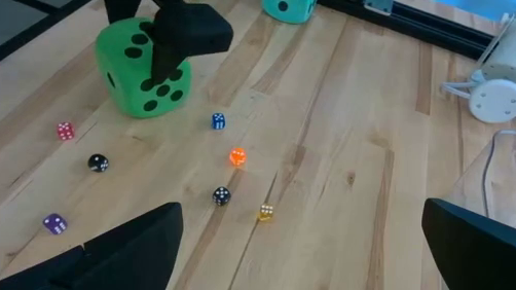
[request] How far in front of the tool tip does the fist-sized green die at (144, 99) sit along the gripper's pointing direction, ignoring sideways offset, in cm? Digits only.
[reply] 26.3
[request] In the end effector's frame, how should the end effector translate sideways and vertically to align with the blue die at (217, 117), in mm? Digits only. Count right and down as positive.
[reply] -83, 34
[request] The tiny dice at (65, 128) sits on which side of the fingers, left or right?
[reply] left
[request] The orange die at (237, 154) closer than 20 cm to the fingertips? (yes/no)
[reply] no
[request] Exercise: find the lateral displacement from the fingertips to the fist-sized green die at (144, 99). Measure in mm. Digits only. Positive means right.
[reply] -155
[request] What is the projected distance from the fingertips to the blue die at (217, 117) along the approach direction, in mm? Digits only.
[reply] 292
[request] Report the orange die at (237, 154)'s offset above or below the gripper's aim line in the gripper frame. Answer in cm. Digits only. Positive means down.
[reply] 6.7
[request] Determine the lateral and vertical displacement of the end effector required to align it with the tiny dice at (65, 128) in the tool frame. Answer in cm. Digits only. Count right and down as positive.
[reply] -23.4, 3.3
